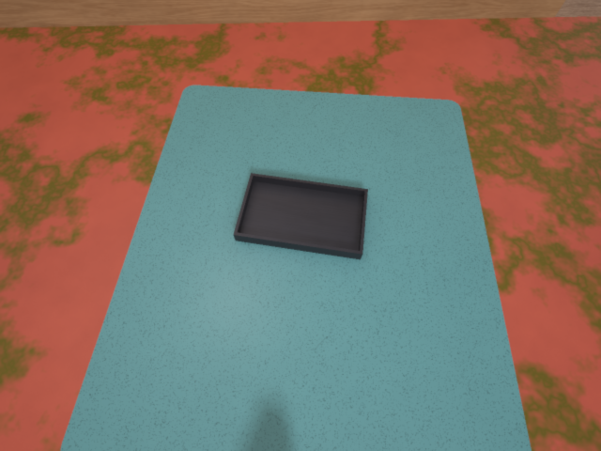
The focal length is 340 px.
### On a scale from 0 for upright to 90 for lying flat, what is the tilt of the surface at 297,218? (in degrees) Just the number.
90

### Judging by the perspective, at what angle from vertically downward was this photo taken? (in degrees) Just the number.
28

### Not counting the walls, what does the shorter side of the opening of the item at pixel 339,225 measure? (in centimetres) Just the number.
6.3

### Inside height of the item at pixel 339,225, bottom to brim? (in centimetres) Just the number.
1.0

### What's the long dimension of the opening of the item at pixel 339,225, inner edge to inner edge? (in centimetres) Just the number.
11.0

